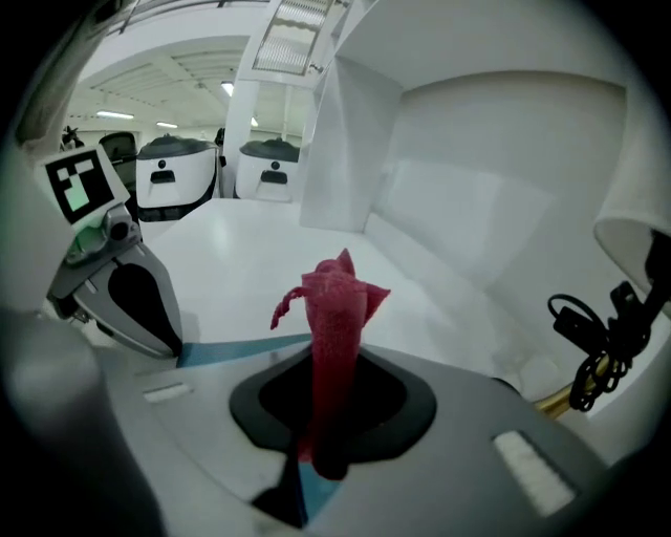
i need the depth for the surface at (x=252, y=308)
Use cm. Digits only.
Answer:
18.6
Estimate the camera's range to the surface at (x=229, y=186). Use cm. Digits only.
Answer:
113.8
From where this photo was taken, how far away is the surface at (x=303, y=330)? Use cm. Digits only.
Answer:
18.0
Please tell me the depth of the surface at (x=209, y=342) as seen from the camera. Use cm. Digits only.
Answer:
12.9
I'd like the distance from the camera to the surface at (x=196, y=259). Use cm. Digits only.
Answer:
22.6
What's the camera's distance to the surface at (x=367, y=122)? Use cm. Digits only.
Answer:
33.9
